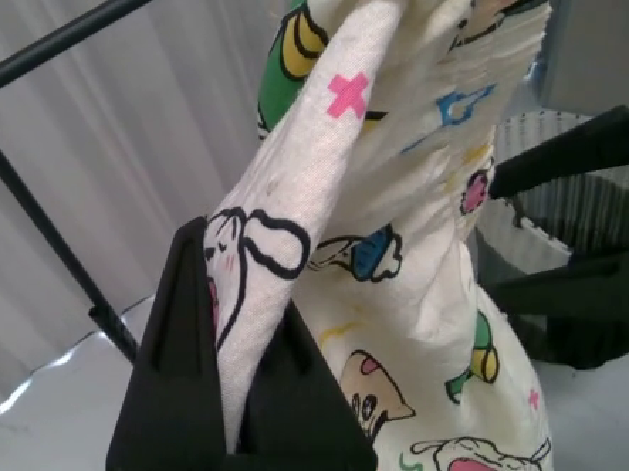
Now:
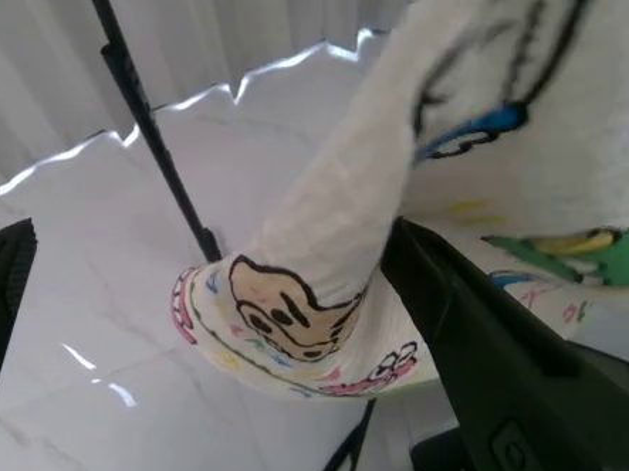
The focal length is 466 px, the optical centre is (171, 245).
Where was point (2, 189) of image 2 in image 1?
[2, 407]
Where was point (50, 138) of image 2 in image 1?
[43, 348]
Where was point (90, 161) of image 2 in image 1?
[81, 363]
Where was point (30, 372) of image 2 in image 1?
out of view
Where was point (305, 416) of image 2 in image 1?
out of view
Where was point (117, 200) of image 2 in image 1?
[115, 399]
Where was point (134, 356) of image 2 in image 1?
out of view
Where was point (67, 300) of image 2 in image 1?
out of view
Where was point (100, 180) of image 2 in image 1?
[95, 382]
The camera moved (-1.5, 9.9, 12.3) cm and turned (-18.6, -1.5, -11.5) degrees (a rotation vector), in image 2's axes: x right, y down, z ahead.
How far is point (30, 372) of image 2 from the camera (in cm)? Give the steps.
Same point in image 1: out of view, so can't triangulate
Depth by eye ≈ 125.8 cm
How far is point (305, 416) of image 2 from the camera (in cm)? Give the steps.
Same point in image 1: out of view, so can't triangulate
Depth by eye ≈ 100.6 cm
